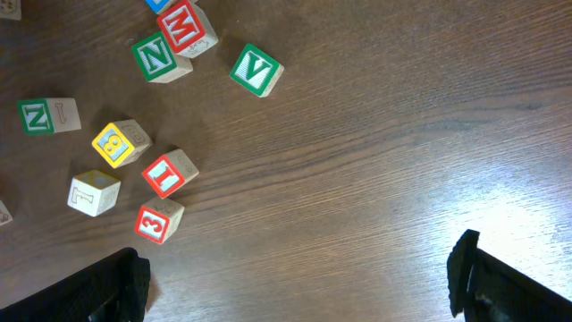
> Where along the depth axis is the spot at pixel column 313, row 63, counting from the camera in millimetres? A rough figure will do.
~247mm
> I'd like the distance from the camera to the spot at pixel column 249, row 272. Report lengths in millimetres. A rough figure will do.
~300mm
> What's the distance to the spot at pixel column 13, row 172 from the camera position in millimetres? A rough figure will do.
~309mm
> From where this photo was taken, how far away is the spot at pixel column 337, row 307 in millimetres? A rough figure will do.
~296mm
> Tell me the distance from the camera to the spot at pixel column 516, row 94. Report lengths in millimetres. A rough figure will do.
~232mm
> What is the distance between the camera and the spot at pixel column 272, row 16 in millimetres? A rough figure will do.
~243mm
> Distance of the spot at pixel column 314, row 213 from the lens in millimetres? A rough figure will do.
~276mm
